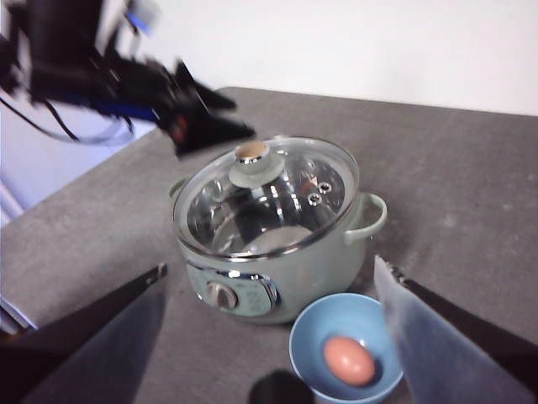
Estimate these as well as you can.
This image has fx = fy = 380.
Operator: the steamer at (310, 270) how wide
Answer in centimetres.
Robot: 23.2
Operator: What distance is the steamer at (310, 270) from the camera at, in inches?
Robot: 16.1
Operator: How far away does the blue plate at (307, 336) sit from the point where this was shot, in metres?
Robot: 0.419
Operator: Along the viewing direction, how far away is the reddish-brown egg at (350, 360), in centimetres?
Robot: 39.0
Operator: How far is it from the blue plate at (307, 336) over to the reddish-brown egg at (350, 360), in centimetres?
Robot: 5.3
